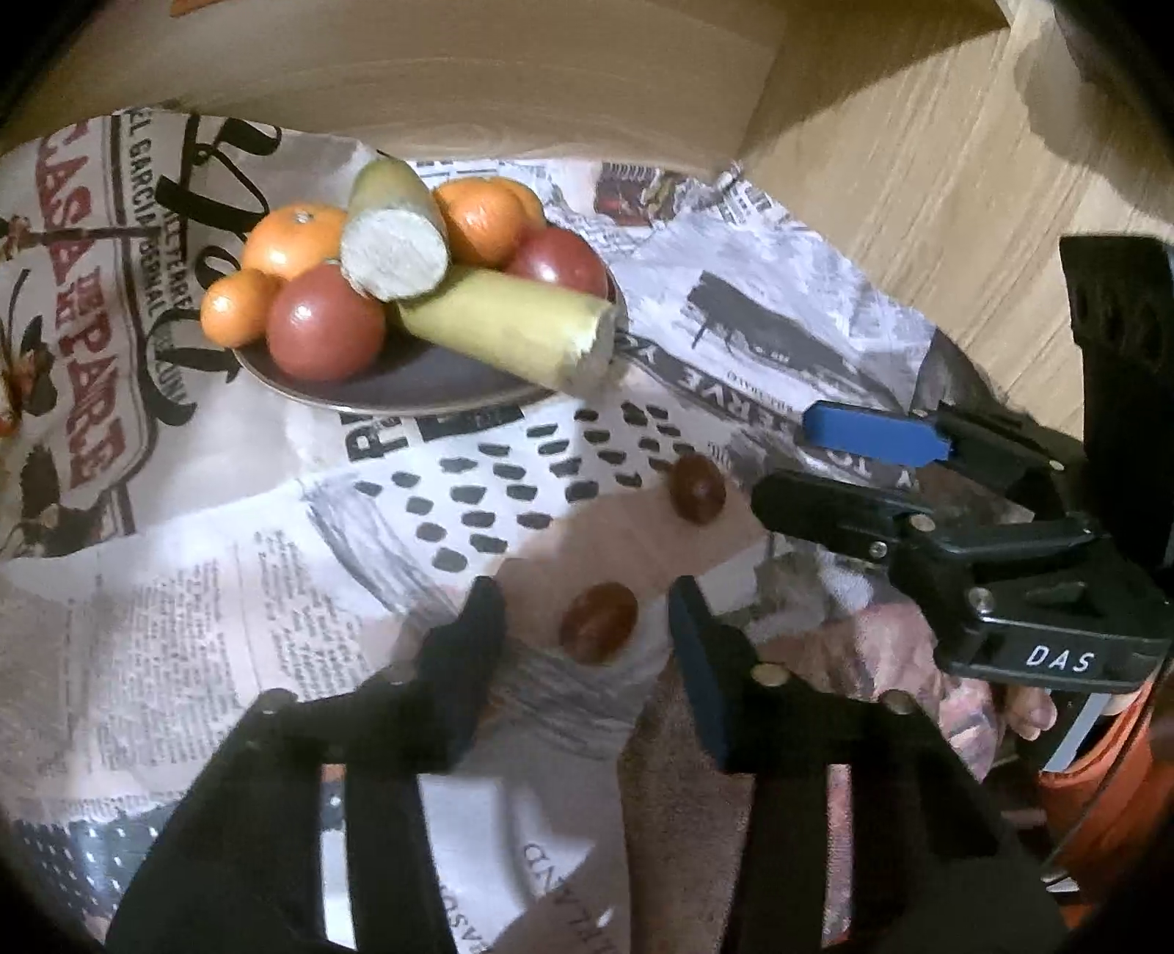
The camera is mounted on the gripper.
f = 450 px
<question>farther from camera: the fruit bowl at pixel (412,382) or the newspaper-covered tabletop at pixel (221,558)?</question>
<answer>the fruit bowl</answer>
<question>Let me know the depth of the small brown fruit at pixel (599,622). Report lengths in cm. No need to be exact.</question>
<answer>roughly 11 centimeters</answer>
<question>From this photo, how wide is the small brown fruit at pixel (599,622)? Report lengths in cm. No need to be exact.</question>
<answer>roughly 2 centimeters</answer>
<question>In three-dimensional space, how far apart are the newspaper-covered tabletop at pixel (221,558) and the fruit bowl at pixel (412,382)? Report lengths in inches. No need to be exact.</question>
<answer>roughly 4 inches</answer>
